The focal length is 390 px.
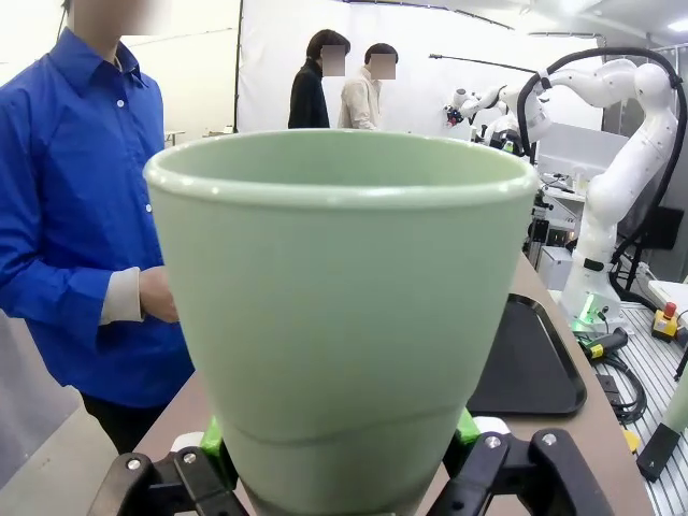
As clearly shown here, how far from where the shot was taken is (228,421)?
79 millimetres

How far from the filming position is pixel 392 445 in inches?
2.95

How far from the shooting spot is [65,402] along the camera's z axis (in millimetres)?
1364

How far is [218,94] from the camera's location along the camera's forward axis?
493.7 cm

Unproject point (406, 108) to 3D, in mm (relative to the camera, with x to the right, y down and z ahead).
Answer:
(519, -1210, 2888)

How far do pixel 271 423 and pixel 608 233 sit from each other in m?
1.044

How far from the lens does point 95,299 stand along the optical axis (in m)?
0.472

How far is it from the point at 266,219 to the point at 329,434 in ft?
0.146

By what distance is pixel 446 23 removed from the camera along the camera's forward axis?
9.876 feet

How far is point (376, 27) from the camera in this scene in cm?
291.7

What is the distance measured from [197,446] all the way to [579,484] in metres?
0.098

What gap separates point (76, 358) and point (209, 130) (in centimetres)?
522.6

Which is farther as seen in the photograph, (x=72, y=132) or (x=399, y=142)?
(x=72, y=132)

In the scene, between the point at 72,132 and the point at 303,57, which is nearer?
the point at 72,132

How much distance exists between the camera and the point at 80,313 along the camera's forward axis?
0.465 metres

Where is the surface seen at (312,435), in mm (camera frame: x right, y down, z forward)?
(-6, 34, 71)

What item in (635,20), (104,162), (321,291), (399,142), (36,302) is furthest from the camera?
(635,20)

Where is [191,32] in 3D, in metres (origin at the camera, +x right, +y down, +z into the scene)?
(-2.191, -3.359, 4.749)

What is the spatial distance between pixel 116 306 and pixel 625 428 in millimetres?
912

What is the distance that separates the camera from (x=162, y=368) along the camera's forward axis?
635 millimetres

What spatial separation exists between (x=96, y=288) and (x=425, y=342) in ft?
1.808

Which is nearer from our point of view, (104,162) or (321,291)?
(321,291)

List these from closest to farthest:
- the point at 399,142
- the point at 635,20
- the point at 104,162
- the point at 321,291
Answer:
the point at 321,291, the point at 399,142, the point at 104,162, the point at 635,20
